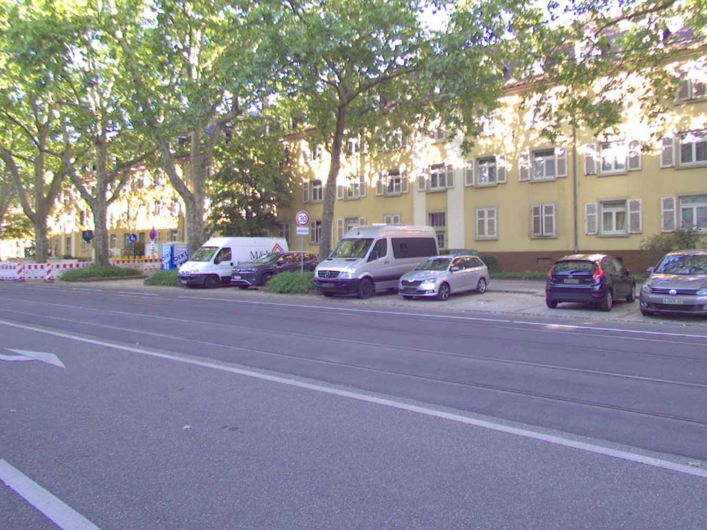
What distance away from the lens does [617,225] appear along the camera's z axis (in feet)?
83.9

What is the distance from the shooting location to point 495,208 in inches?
1157

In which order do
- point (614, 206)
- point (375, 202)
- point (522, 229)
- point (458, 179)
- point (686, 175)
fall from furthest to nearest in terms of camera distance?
point (375, 202), point (458, 179), point (522, 229), point (614, 206), point (686, 175)

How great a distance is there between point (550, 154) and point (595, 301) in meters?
16.3

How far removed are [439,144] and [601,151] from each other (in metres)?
9.37

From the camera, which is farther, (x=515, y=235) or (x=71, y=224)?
(x=71, y=224)

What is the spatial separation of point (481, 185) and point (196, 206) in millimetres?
15839

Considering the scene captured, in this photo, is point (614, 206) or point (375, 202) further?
point (375, 202)

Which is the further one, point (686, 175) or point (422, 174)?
point (422, 174)

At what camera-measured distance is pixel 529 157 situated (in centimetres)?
2801

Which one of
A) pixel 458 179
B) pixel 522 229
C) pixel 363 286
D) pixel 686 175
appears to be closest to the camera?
pixel 363 286

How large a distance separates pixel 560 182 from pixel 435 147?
8.03 metres

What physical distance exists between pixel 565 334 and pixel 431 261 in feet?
33.0

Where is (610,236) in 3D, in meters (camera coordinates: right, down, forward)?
(12.57, -1.36, 25.37)

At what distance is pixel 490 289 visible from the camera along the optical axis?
68.9 feet

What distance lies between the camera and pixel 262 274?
75.8 ft

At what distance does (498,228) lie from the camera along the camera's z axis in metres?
29.3

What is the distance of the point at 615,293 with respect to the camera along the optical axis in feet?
45.6

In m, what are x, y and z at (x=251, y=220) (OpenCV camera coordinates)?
(-7.41, -3.17, 39.10)

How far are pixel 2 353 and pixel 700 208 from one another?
2583cm

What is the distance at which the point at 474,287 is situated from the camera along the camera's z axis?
18784 millimetres

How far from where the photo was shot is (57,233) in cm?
6847

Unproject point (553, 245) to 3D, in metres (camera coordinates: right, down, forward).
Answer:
(10.49, -0.99, 27.28)
